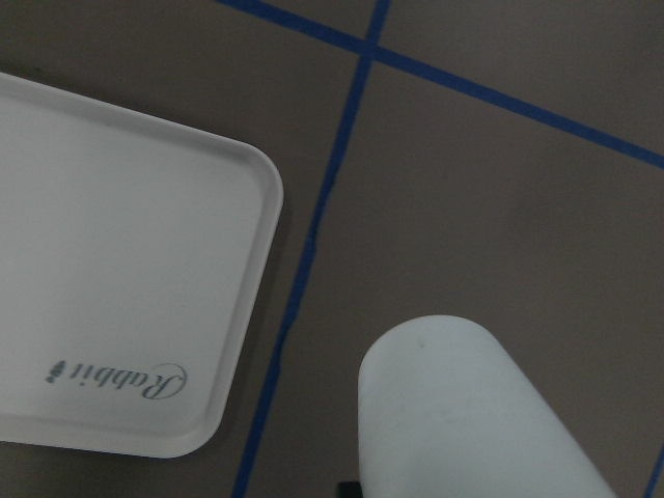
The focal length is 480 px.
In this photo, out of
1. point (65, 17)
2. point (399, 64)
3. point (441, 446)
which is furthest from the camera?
point (399, 64)

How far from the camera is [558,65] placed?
370 mm

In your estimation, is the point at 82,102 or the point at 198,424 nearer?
the point at 82,102

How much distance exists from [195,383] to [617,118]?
15.26 inches

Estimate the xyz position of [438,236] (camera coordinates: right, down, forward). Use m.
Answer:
(0.081, -0.012, 0.369)

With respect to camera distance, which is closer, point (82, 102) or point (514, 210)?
point (82, 102)

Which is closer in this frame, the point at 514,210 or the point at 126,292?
the point at 126,292

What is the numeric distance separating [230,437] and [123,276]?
0.461 ft

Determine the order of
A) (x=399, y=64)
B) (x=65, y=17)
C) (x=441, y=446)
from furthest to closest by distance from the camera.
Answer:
(x=399, y=64) > (x=65, y=17) > (x=441, y=446)

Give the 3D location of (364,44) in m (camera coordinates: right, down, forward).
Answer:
(0.022, -0.143, 0.333)

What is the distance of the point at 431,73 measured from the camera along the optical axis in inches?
13.67

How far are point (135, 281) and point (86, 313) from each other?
0.04m

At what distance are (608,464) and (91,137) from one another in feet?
1.68

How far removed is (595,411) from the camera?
0.43 meters

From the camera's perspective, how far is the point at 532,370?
1.349 ft

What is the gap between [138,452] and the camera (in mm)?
335

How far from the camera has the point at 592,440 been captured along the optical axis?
44.0 centimetres

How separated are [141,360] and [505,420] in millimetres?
275

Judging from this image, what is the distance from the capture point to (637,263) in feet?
1.37

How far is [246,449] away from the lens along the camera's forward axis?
0.36 m

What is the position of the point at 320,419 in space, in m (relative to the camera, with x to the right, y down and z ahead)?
(-0.010, 0.129, 0.371)

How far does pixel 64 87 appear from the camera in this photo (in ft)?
0.97

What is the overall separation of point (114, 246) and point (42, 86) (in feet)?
0.34
